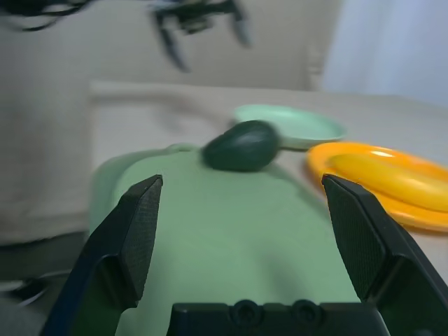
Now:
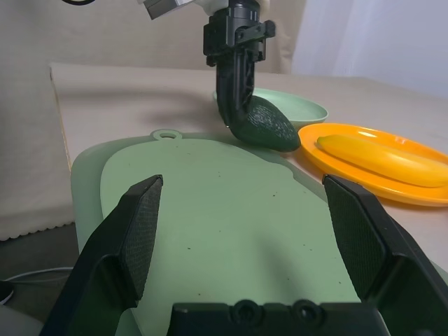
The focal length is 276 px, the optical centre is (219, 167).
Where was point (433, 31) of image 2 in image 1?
out of view
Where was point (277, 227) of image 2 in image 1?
[272, 240]
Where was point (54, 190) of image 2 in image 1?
[87, 196]
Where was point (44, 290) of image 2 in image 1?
hidden
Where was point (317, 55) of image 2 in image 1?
[347, 72]
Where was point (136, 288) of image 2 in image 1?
on the gripper
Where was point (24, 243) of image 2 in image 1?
[58, 243]
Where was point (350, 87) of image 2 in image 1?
[378, 105]
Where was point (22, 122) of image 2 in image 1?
[63, 132]
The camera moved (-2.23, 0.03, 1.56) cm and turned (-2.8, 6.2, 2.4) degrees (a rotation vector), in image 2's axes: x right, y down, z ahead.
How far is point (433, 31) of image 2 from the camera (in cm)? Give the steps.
In image 1: out of view, so can't triangulate
Estimated depth ≈ 90.9 cm
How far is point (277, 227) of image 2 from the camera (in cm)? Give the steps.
In image 1: (272, 240)
Lens distortion: small
Corrected for the turn = (272, 240) rotated by (2.8, -6.2, -2.4) degrees = (244, 223)
Shift in x = 244 - 277 = -33 px
Pixels from centre = 244 - 219 = 25 px
Depth = (focal length · move right - pixels from centre · move ahead) / shift = (276 · (-2.23) - 25 · 1.56) / (-33) = (-615.48 - 39) / (-33) = -654.48 / (-33) = 19.8 cm
